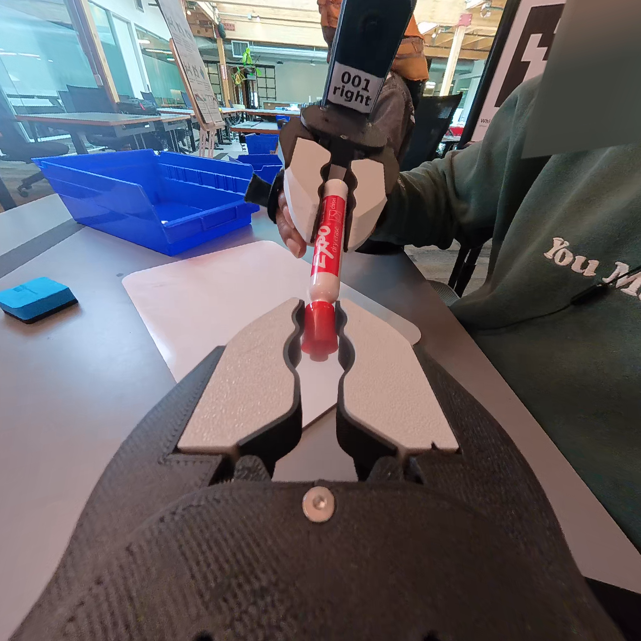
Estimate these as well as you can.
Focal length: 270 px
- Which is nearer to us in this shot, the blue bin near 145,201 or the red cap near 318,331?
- The red cap
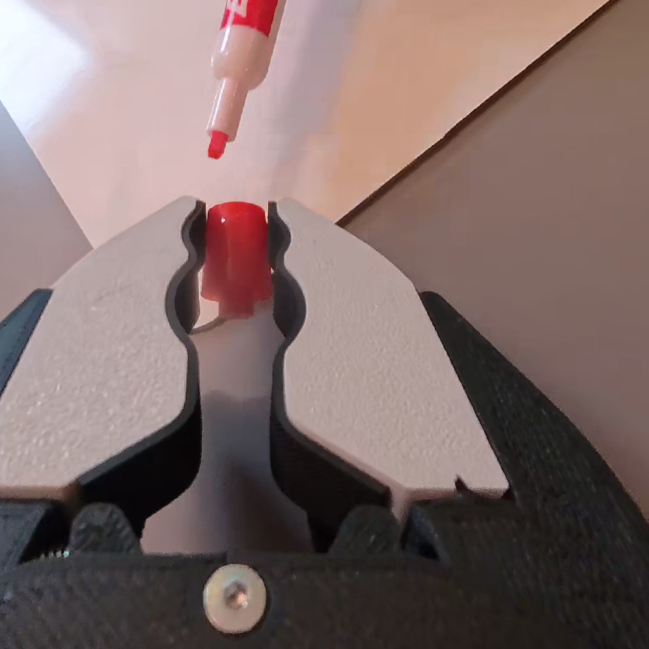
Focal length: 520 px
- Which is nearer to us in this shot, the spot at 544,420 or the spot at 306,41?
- The spot at 544,420
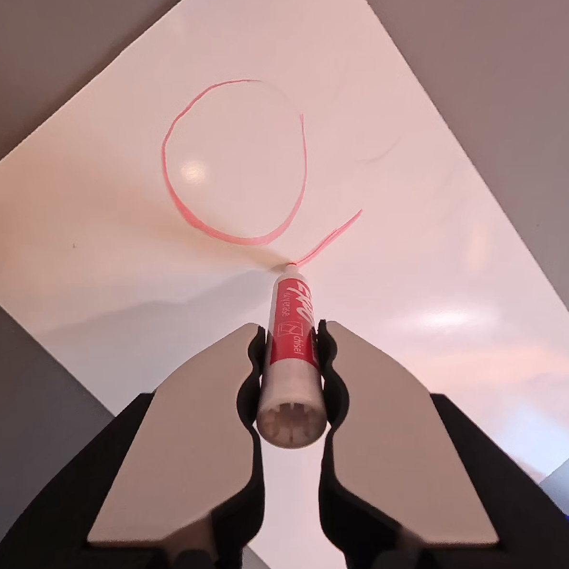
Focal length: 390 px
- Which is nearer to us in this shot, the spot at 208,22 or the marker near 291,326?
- The marker near 291,326
